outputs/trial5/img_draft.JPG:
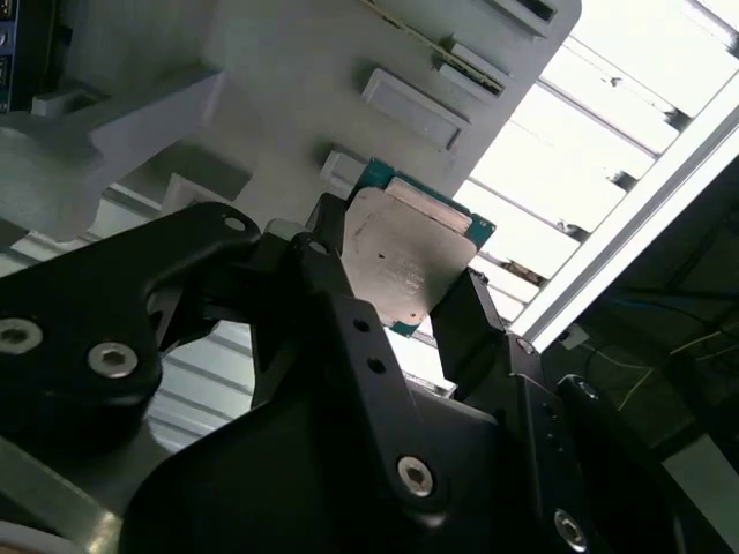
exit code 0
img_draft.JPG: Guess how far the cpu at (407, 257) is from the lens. 5.8 inches.
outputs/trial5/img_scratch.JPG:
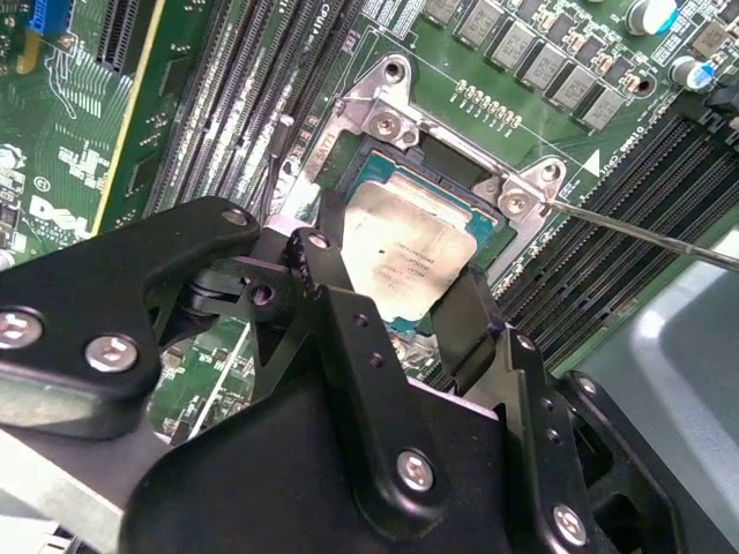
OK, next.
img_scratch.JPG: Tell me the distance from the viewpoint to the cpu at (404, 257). 5.9 inches.
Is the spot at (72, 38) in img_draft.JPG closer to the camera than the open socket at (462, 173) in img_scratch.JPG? No.
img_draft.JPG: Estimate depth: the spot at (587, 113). 9.7 inches.
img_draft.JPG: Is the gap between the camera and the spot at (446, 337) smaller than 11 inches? Yes.
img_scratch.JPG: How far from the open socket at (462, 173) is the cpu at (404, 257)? 1.3 inches.
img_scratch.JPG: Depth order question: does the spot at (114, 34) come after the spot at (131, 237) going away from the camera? Yes.
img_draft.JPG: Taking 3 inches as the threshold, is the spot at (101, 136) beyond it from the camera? Yes.
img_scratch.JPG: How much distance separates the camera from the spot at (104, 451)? 2.4 inches.
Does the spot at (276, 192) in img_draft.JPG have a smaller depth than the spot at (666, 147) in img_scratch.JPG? No.
